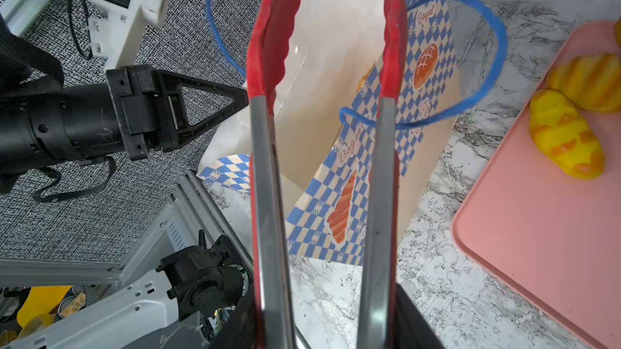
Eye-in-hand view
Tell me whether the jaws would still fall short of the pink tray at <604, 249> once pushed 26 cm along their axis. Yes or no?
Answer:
No
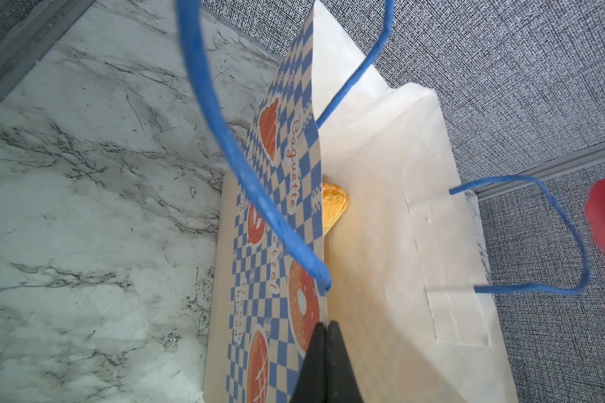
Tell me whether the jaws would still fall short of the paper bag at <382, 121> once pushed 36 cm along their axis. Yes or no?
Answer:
No
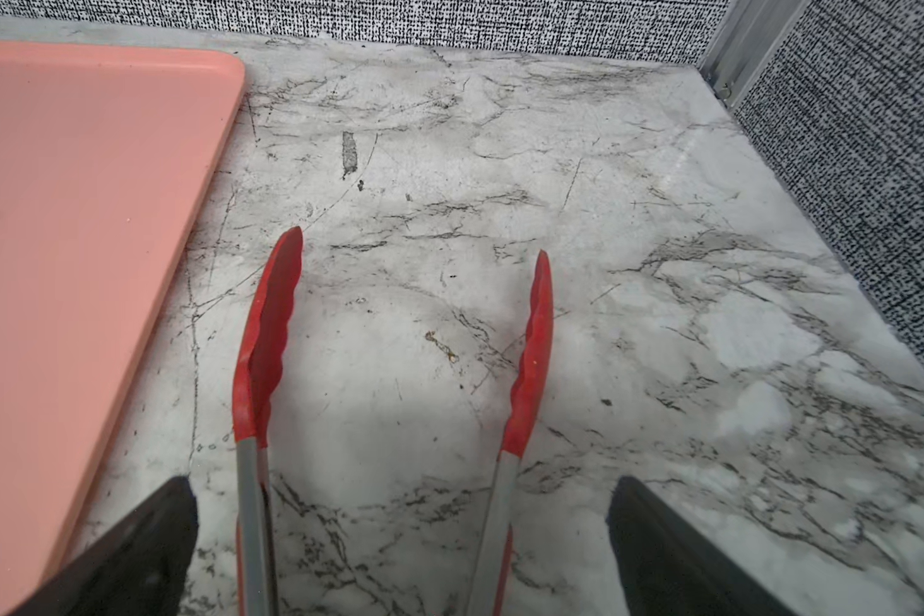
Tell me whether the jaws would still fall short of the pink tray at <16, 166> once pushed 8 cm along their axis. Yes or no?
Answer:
Yes
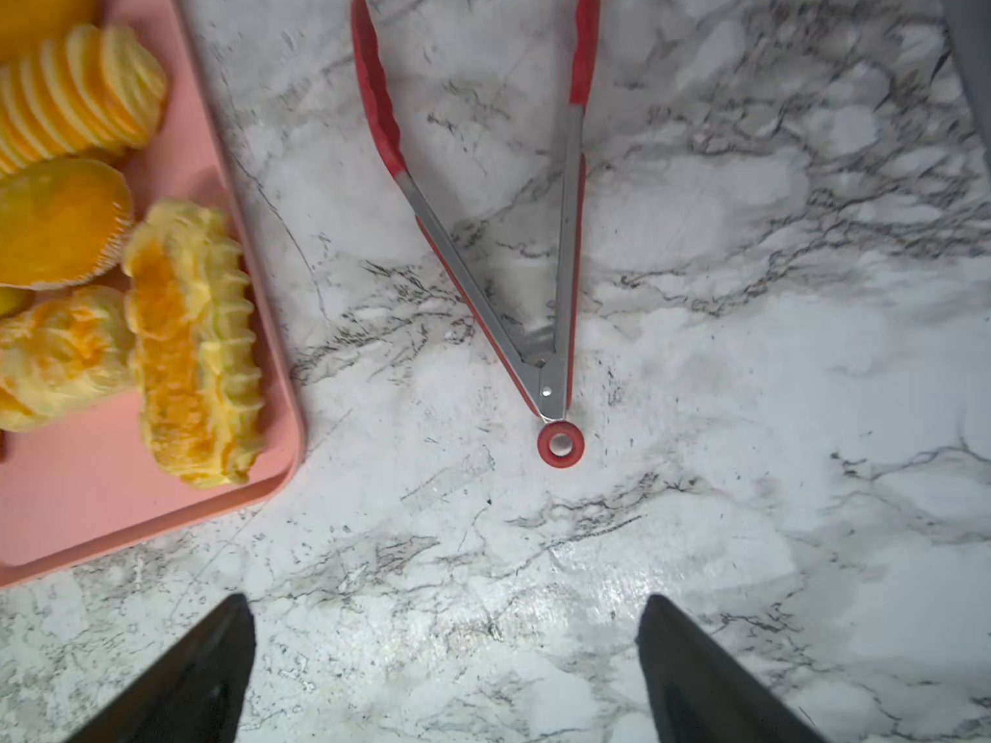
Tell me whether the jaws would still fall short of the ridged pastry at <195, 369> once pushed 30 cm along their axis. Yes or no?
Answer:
No
